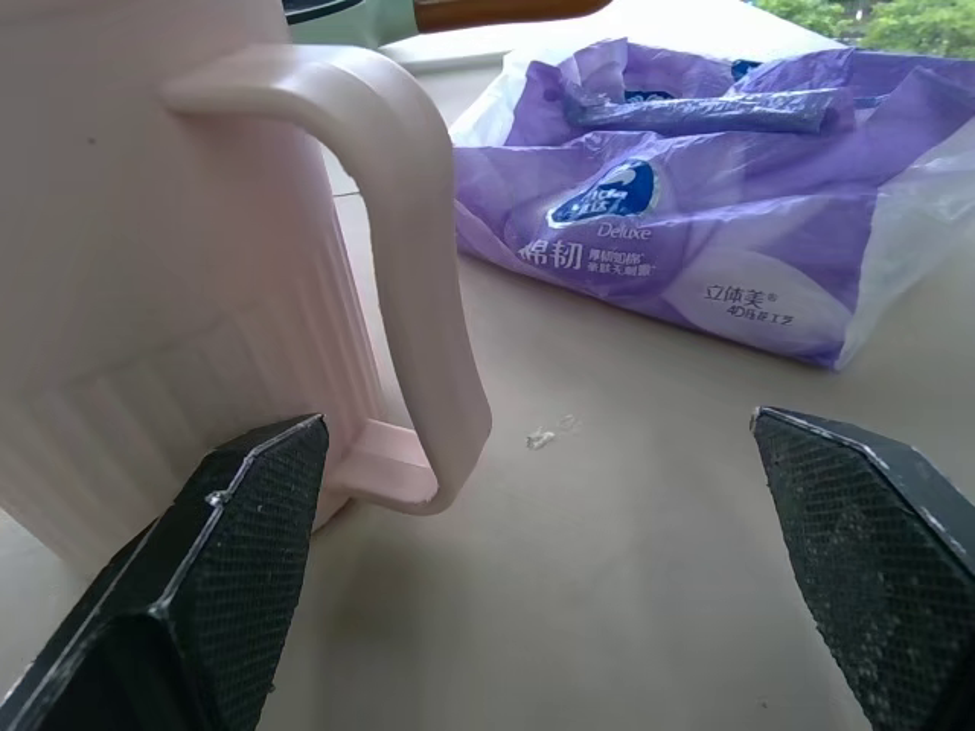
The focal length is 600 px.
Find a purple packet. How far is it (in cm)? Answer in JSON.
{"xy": [716, 213], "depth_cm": 14.9}
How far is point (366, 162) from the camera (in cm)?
6.8
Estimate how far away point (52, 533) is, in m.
0.097
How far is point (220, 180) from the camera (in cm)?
7.6
